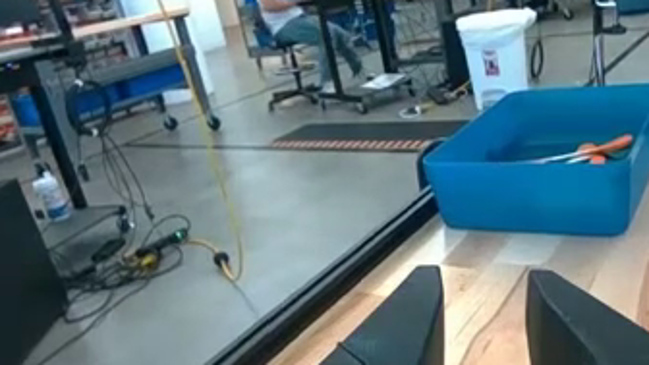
Say which is nearer to the lens: the surface at (99, 348) or the surface at (311, 236). Answer in JSON. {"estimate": "surface at (99, 348)"}
Estimate depth: the surface at (53, 70). In m, please. Answer in JSON. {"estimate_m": 3.35}
Say which is nearer to the lens: the surface at (375, 62) or the surface at (242, 296). Answer in JSON. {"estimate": "surface at (242, 296)"}
i need the depth for the surface at (101, 348)
In m, please. Answer in JSON. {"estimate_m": 2.41}
depth from camera for the surface at (161, 170)
In m, please. Answer in JSON. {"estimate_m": 4.48}
